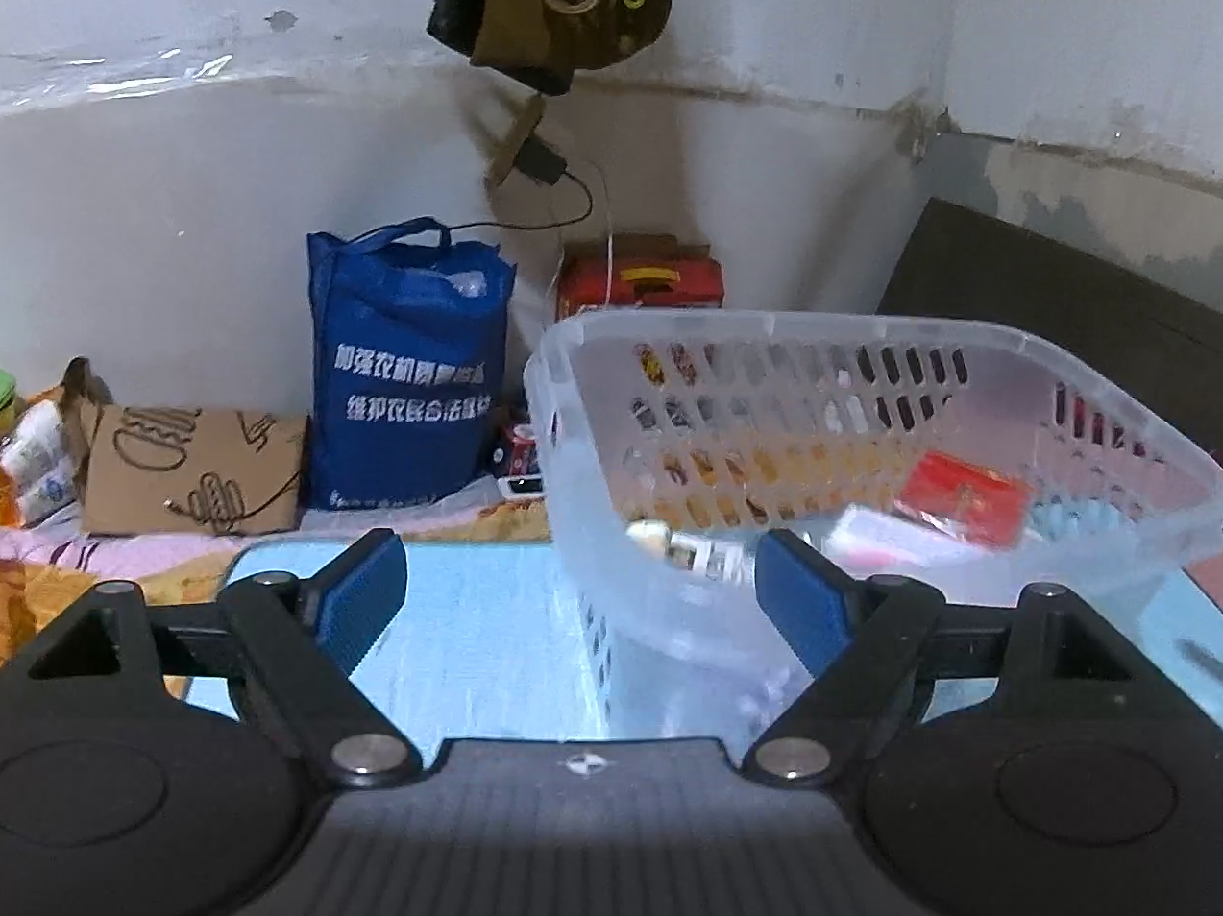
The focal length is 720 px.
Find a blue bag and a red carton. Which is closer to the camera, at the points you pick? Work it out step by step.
Blue bag: pixel (407, 371), depth: about 83.5 cm
Red carton: pixel (643, 284), depth: about 105.6 cm
Compare the depths: 83.5 < 105.6
Answer: blue bag
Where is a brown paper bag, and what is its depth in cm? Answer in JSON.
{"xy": [196, 476], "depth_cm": 82.1}
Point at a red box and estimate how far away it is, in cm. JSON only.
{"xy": [965, 495], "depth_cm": 26.5}
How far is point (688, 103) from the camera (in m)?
1.008
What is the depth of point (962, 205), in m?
1.179
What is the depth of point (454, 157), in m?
0.906
